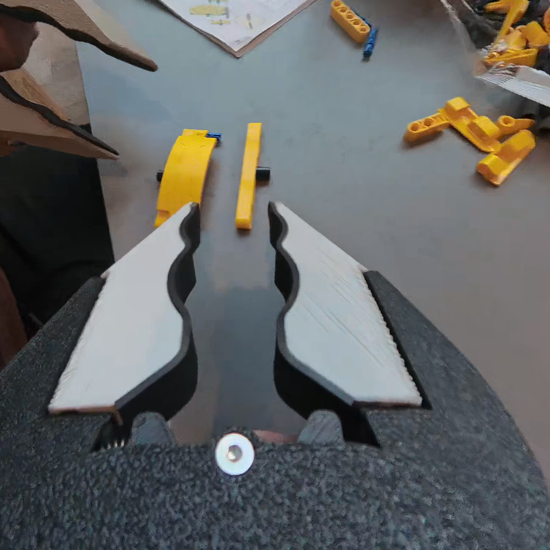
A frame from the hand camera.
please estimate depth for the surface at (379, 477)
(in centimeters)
5.5 cm.
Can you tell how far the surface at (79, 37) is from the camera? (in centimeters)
14.4 cm.
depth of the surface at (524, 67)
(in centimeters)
19.1 cm.
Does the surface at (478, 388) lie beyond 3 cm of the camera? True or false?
True.
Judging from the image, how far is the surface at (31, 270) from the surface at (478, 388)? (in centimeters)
32.9 cm.
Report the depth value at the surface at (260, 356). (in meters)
0.166 m.
